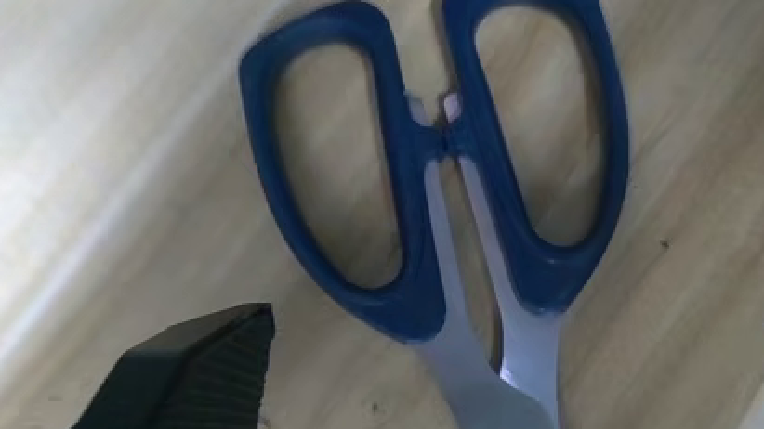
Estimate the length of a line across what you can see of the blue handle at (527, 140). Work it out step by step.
True span ≈ 3.9 cm
Opposite edges: (450, 145), (627, 135)
Apparent span = √((627 - 450)² + (145 - 135)²) = 177 px
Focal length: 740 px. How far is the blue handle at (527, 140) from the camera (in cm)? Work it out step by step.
Depth = focal length × true span / apparent span = 740 × 3.9 / 177 = 16.3 cm
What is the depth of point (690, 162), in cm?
16.4
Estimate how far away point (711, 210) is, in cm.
16.1
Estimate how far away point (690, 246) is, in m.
0.16
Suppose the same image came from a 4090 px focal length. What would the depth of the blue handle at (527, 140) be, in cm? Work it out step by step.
Depth = focal length × true span / apparent span = 4090 × 3.9 / 177 = 90.1 cm
